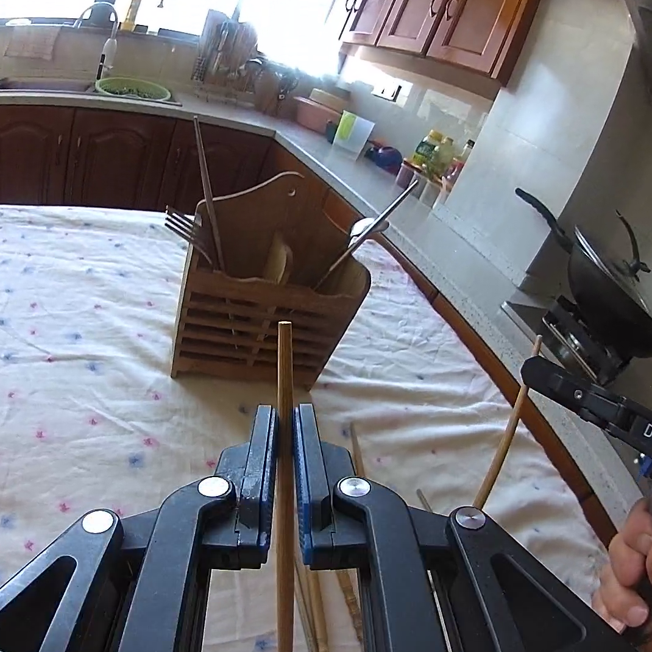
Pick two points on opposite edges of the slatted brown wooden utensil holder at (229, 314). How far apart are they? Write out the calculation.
True size: about 18.7 cm
Edge pixels: (265, 380), (286, 177)
Apparent size = sqrt((286 - 265)^2 + (380 - 177)^2) = 204 px
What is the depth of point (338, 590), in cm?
22.3
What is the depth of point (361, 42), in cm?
122.9
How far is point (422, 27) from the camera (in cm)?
92.5
